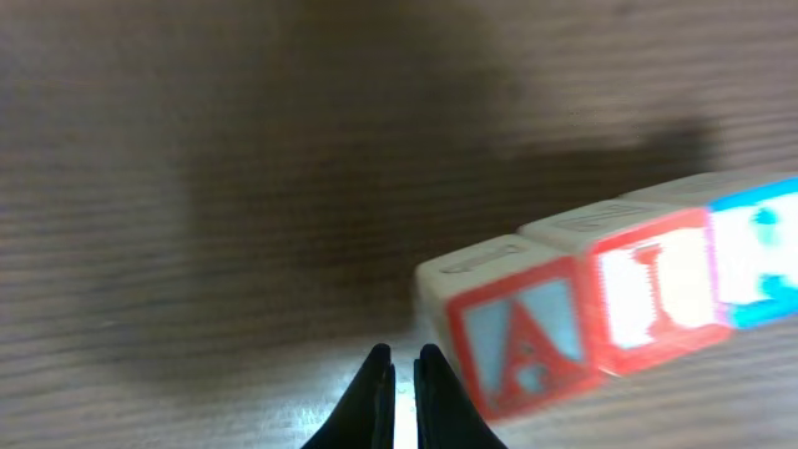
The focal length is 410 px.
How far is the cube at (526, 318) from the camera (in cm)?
8.6
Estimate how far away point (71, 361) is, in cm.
9.7
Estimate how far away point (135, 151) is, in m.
0.094
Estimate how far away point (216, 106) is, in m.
0.096
